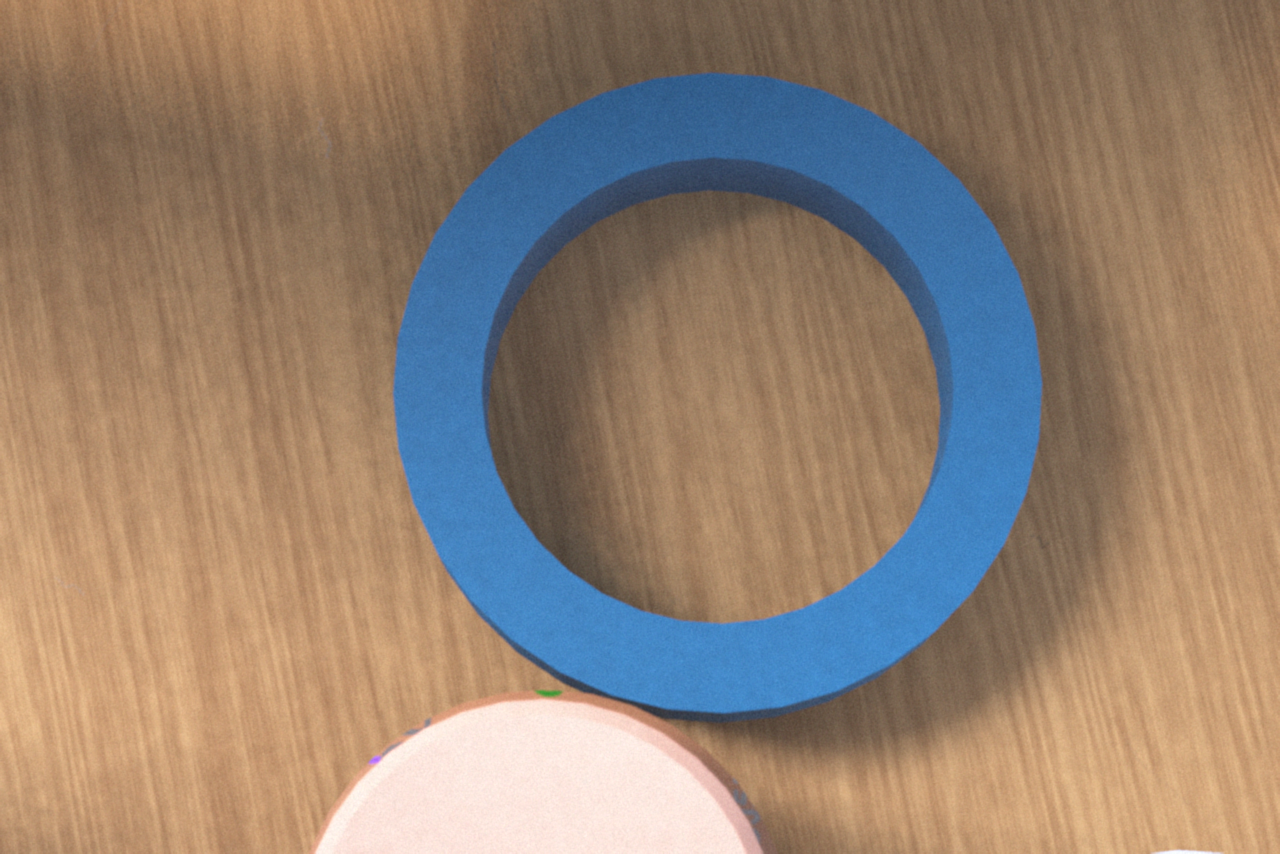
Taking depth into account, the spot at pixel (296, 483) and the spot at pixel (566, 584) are 5.5 cm apart.
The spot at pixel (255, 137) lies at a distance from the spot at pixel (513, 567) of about 9.2 cm.
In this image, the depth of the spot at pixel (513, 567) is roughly 53.0 cm.
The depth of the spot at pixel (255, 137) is 56.6 cm.
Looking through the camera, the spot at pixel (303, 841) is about 54.7 cm away.
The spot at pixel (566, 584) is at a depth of 53.0 cm.
